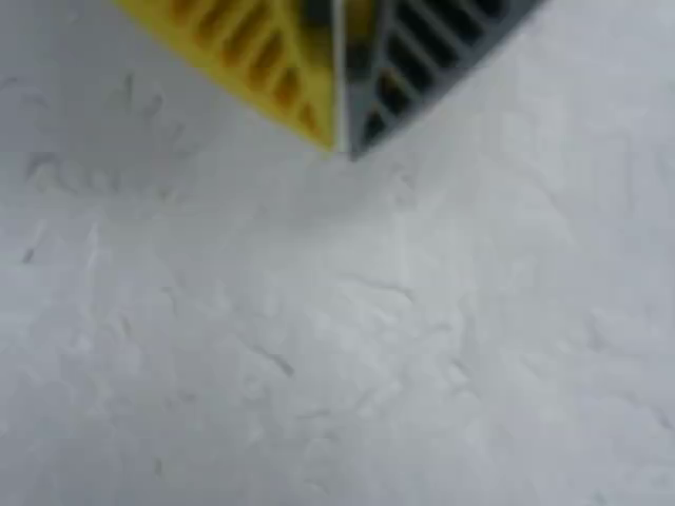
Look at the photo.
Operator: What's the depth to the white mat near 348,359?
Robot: ~6.2 inches
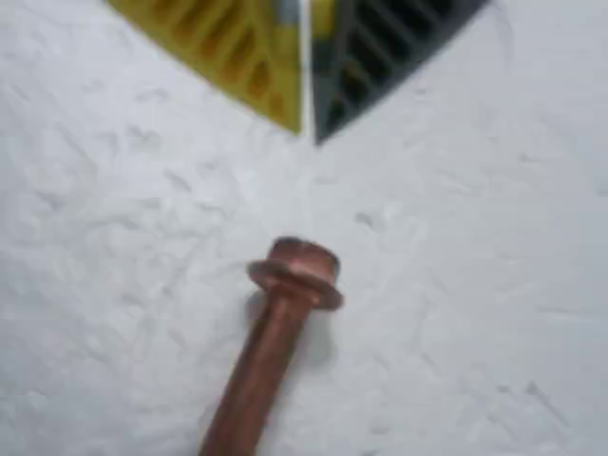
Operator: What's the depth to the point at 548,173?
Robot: ~6.5 inches
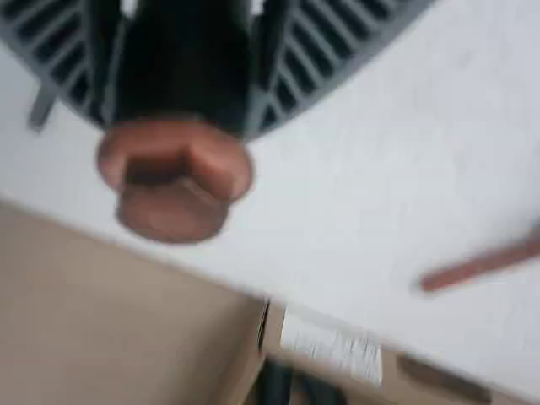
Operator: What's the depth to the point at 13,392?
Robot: ~11.1 inches
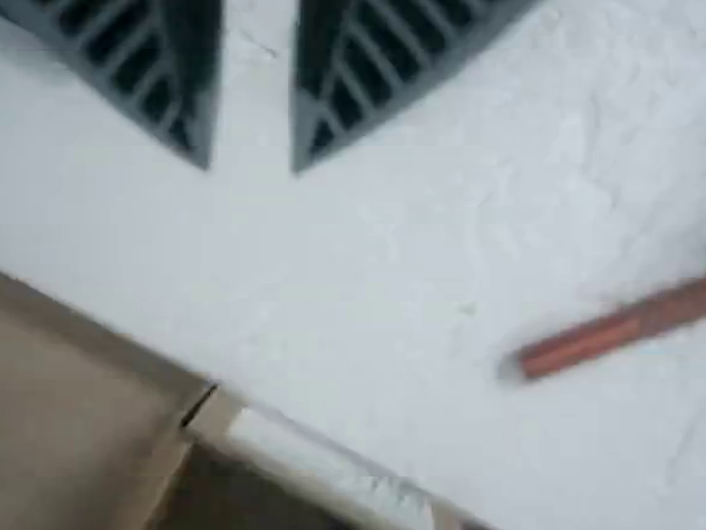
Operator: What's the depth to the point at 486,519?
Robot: ~9.8 inches
